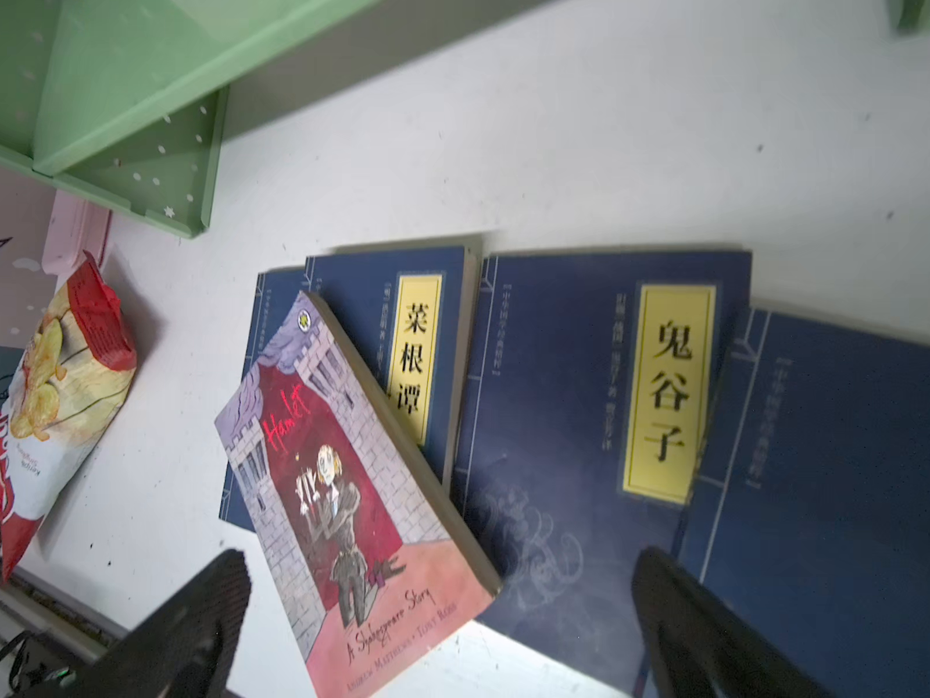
**Question:** What's the physical length of the yellow label at x=678, y=309? Measure in centimeters. No need to be exact. Number only.
**Answer:** 9

**Question:** Which is nearest the camera out of the navy book at x=601, y=338 and the red snack bag?
**Answer:** navy book

